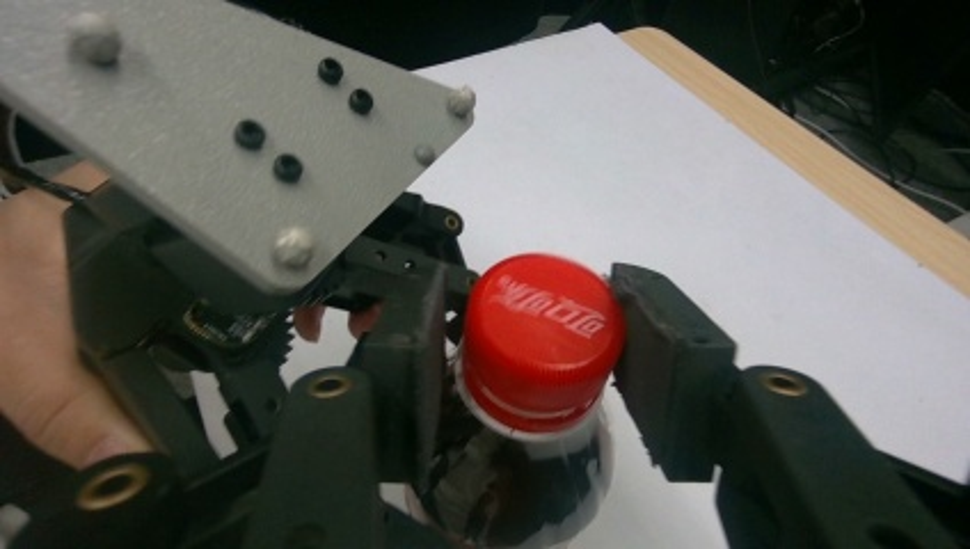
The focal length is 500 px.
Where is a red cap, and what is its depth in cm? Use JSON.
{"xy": [543, 316], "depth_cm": 10.7}
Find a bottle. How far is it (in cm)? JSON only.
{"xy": [513, 492], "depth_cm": 12.1}
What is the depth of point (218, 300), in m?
0.090
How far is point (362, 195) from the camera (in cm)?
7.3
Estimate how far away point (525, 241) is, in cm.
36.8
